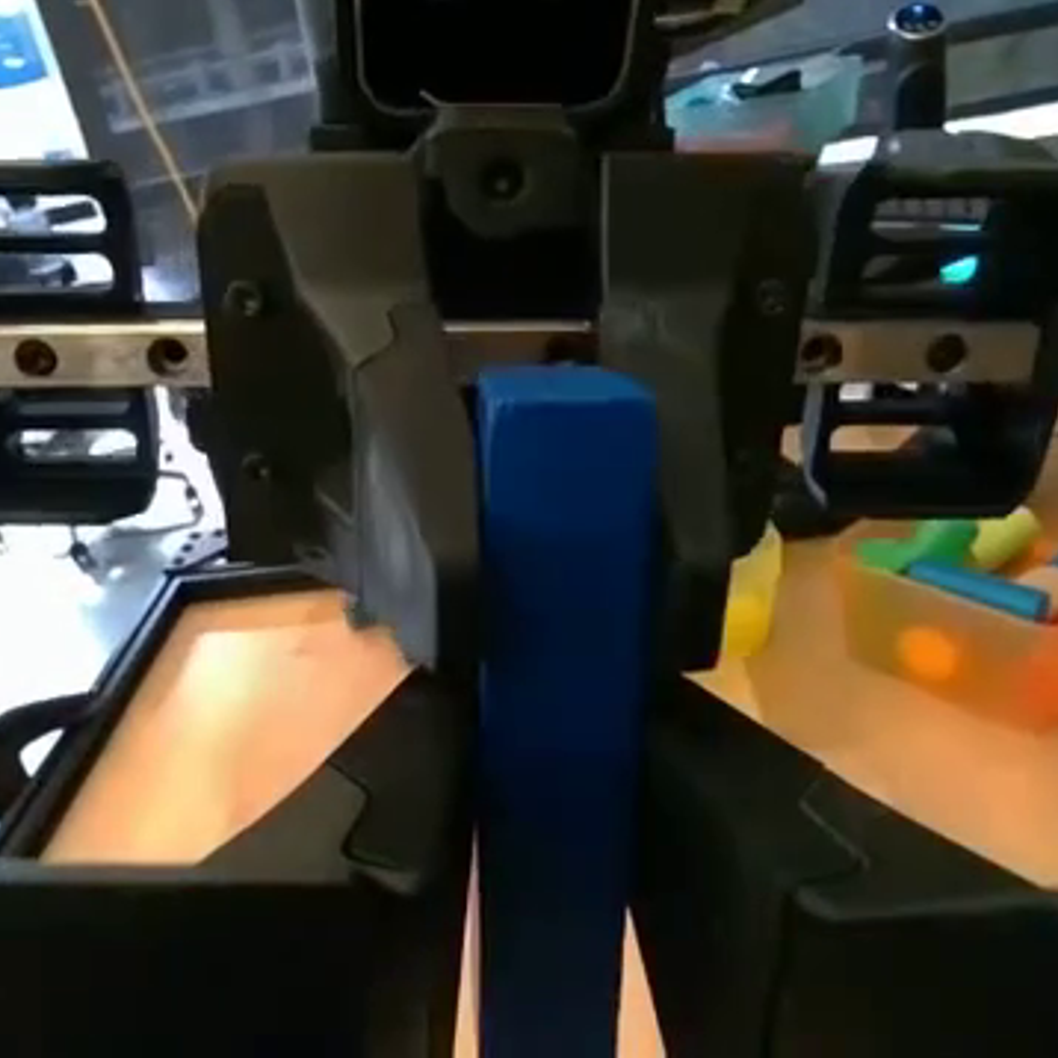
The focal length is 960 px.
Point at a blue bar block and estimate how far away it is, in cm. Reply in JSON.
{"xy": [568, 418], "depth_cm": 7.8}
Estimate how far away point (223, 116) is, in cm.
315.3
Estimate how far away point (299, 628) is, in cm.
66.0
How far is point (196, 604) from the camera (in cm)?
71.5
